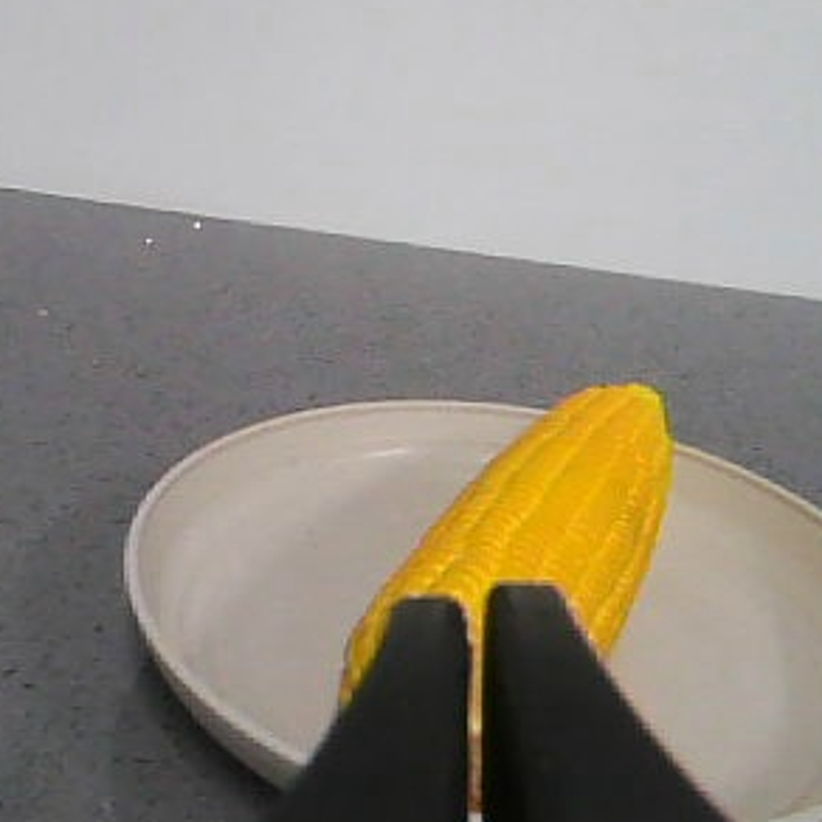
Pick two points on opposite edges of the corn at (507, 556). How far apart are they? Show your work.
Real span ≈ 5.1 cm
Endpoints: (448, 508), (614, 643)
Apparent span = √((614 − 448)² + (643 − 508)²) = 214 px
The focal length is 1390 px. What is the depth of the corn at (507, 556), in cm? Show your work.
Distance from the camera = focal length × real span / apparent span = 1390 × 5.1 / 214 = 33.1 cm
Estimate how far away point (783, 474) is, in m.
0.474
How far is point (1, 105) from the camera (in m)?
0.683
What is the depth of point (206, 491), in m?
0.374
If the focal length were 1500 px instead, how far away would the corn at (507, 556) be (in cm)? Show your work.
Distance from the camera = focal length × real span / apparent span = 1500 × 5.1 / 214 = 35.7 cm
